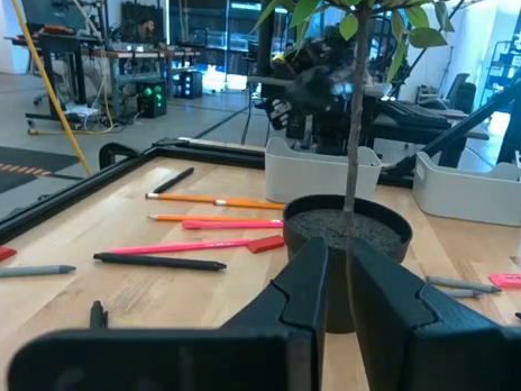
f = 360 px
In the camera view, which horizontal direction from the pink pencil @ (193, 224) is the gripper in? right
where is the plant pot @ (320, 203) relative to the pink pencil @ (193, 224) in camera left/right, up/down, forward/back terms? right 0.173 metres / up 0.032 metres / back 0.116 metres
